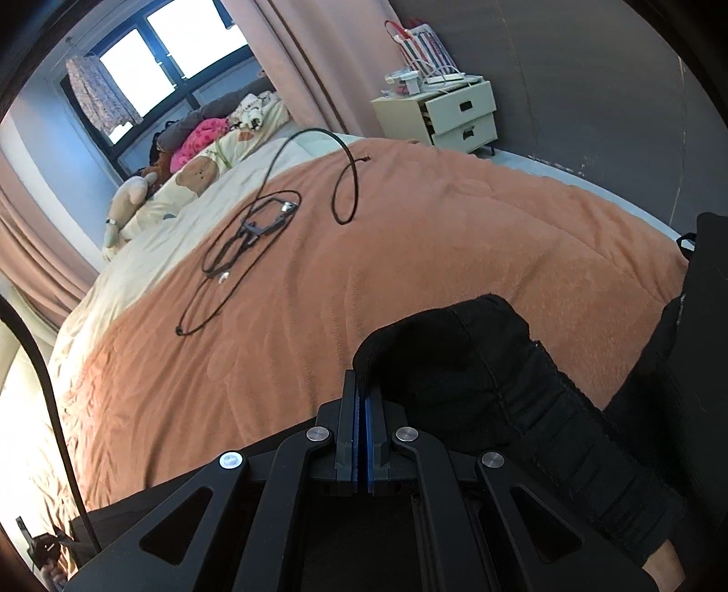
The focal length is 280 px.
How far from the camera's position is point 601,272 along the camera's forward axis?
0.18 meters

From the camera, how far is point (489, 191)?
12.57 inches

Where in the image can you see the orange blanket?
(455, 237)

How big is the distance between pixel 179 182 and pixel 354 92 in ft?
2.83

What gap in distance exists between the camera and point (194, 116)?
823mm

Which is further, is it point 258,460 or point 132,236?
point 132,236

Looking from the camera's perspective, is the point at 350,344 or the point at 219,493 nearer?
the point at 219,493

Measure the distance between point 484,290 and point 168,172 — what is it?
118.5 centimetres

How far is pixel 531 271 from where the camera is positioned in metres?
0.22

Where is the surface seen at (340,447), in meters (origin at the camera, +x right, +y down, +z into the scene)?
(-0.006, 0.039, 0.077)

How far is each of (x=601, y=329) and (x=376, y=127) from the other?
138.0 centimetres

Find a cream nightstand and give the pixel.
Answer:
(455, 113)

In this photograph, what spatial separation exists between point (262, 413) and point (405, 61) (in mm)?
1593

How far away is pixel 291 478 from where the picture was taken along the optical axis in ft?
0.20

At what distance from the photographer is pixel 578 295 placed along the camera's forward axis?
18.5 centimetres

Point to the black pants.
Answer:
(464, 359)

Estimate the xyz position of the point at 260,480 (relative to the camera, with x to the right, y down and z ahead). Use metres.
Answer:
(-0.026, 0.045, 0.064)

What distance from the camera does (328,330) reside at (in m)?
0.27

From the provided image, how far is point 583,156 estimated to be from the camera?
887 millimetres
